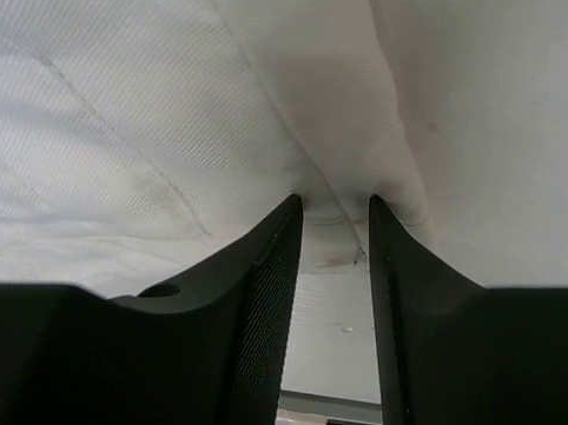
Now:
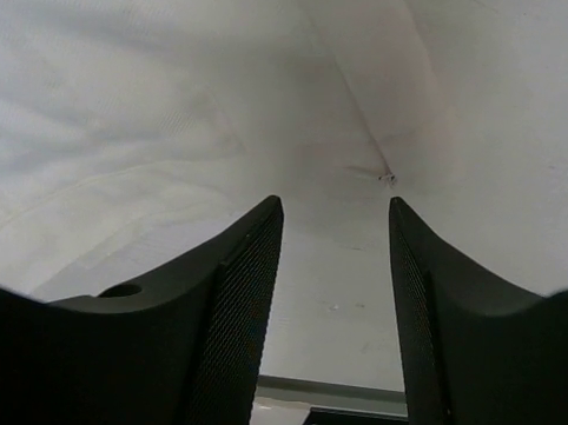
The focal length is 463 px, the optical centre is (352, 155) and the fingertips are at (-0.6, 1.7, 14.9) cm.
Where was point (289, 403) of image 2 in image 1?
[311, 415]
